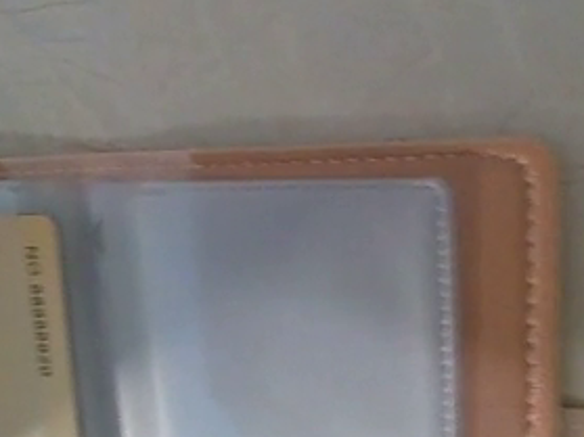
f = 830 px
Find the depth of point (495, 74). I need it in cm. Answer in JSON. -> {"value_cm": 12.0}
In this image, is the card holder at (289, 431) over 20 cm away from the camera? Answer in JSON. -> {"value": false}
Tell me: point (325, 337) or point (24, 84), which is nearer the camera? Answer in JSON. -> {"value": "point (325, 337)"}
